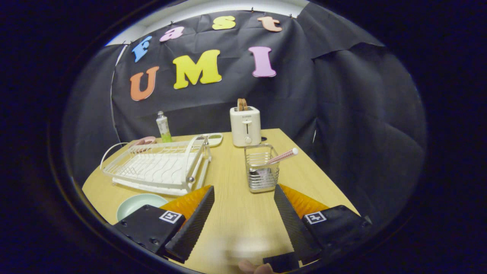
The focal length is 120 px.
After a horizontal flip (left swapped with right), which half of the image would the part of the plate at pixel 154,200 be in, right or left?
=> Right
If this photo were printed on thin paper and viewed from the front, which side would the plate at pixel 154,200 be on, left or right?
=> Left
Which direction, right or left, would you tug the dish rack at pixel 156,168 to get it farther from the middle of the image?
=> Left
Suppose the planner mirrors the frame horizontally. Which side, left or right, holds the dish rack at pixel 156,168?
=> Right
